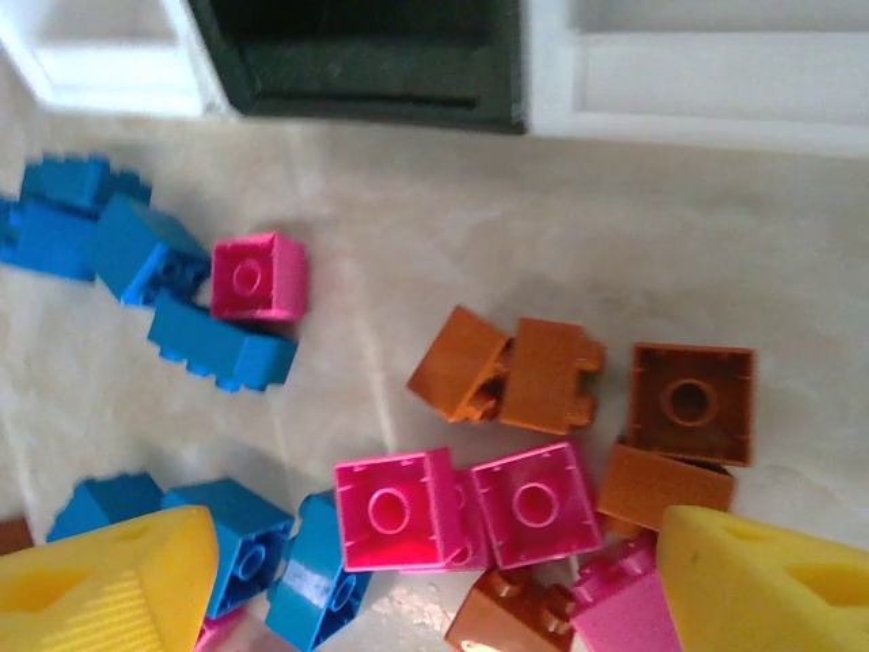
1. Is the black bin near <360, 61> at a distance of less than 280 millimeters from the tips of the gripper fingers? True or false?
true
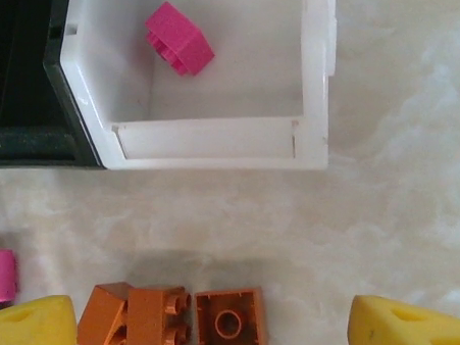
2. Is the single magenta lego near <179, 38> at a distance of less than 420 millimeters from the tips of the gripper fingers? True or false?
true
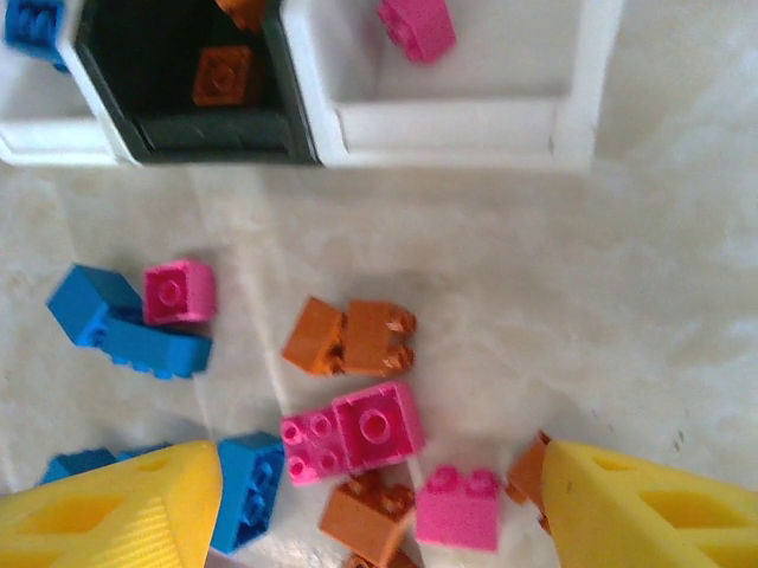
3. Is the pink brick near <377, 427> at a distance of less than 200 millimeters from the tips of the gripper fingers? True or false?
true
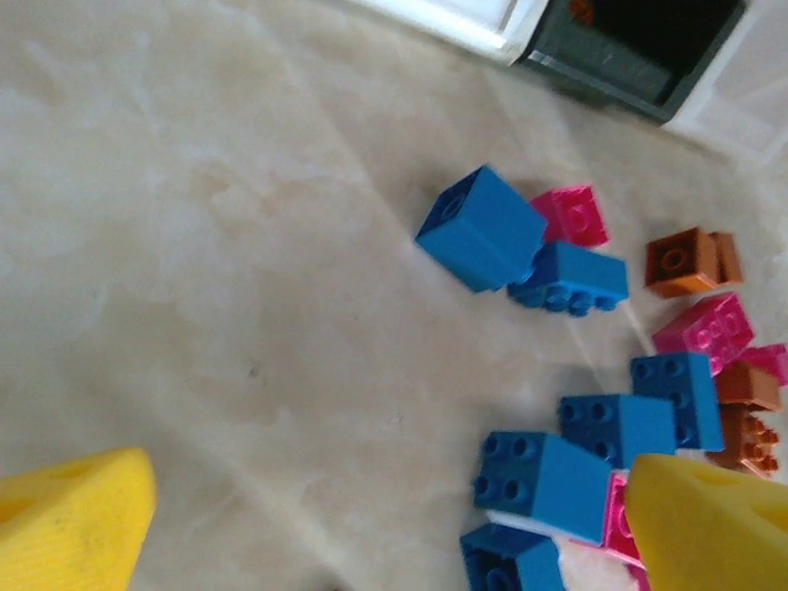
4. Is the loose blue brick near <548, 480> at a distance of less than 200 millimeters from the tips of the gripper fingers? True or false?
true
